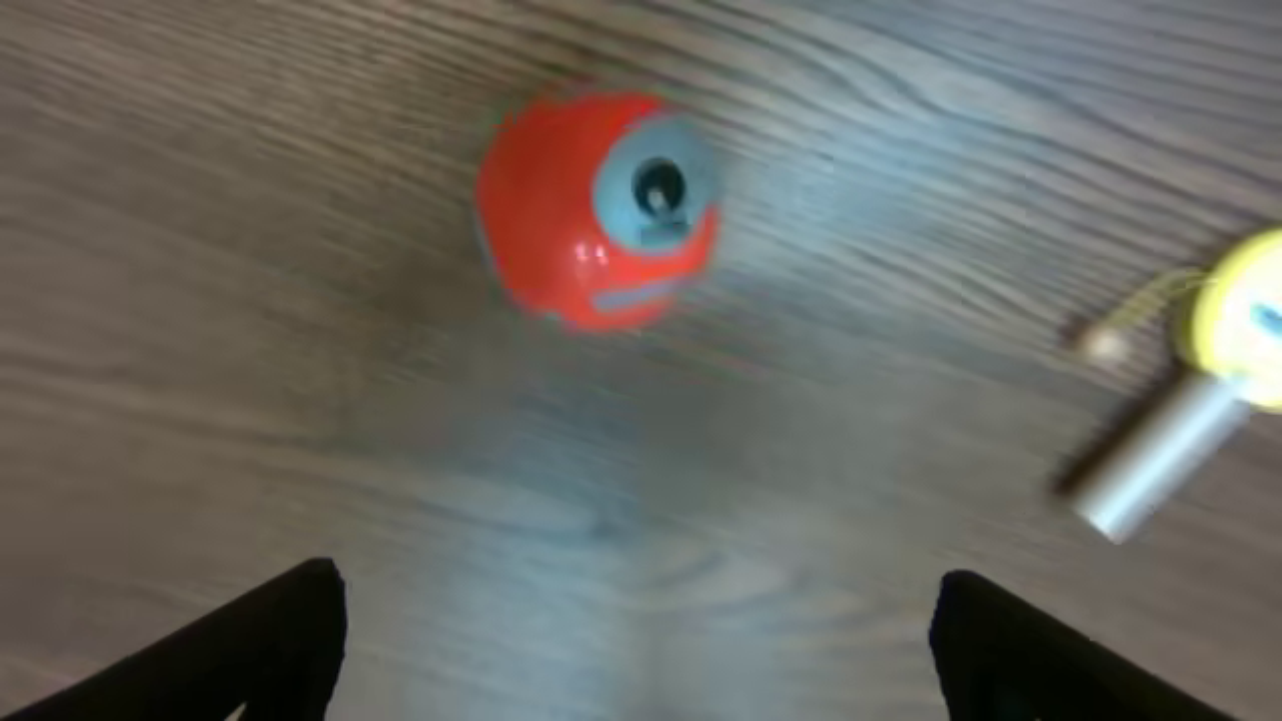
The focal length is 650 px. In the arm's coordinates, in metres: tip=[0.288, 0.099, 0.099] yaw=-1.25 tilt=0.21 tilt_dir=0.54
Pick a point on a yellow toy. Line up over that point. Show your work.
Yellow toy: at (1202, 371)
Going straight down, the gripper lands at: (658, 384)
Error right in the image ≈ 0.156 m
Error up in the image ≈ 0.009 m
Image right, in the arm's axes = (cos(yaw), sin(yaw)) = (cos(-1.25), sin(-1.25)) = (0.315, -0.949)
Image up, in the arm's axes = (-sin(yaw), cos(yaw)) = (0.949, 0.315)
Move = error right · image right + error up · image up = 0.156 · (0.315, -0.949) + 0.009 · (0.949, 0.315) = (0.058, -0.145) m
Goal = tip + move = (0.288, 0.099) + (0.058, -0.145) = (0.346, -0.046) m
Distance to move = √(0.058² + (-0.145)²) = 0.156 m
Lined up already (within 0.02 m)? 0.156 ≥ 0.02, so no
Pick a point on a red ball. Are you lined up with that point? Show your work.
Red ball: at (597, 205)
Going straight down, the gripper lands at: (658, 384)
Error right in the image ≈ -0.011 m
Error up in the image ≈ 0.054 m
Image right, in the arm's axes = (cos(yaw), sin(yaw)) = (cos(-1.25), sin(-1.25)) = (0.315, -0.949)
Image up, in the arm's axes = (-sin(yaw), cos(yaw)) = (0.949, 0.315)
Move = error right · image right + error up · image up = -0.011 · (0.315, -0.949) + 0.054 · (0.949, 0.315) = (0.048, 0.027) m
Goal = tip + move = (0.288, 0.099) + (0.048, 0.027) = (0.336, 0.126) m
Distance to move = √(0.048² + 0.027²) = 0.055 m
Lined up (within 0.02 m)? 0.055 ≥ 0.02, so no
